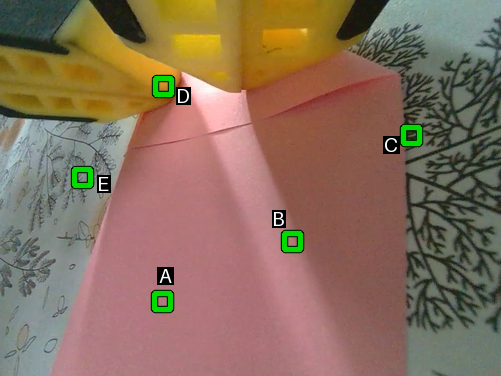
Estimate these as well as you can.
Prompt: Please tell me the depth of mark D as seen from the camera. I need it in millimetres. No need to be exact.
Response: 107 mm

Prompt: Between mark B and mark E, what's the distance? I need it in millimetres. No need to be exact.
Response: 118 mm

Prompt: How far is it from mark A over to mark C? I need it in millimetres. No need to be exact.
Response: 70 mm

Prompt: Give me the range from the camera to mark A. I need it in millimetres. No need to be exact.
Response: 79 mm

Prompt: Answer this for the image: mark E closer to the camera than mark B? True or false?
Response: false

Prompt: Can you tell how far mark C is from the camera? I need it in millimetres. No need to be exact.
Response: 58 mm

